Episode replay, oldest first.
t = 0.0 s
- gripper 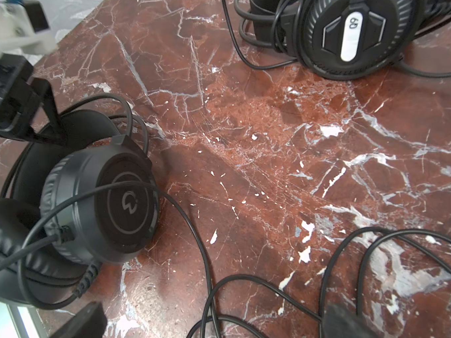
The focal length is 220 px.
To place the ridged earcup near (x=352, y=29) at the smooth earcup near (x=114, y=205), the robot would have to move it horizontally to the left in the image.
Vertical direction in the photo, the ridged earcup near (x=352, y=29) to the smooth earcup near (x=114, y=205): down.
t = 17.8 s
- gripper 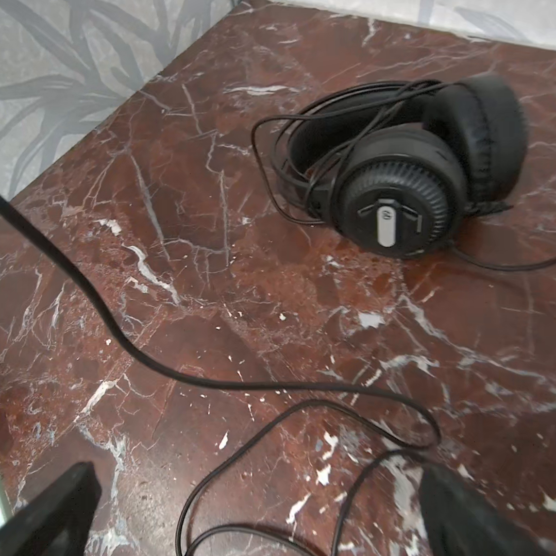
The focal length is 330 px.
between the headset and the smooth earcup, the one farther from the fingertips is the smooth earcup.
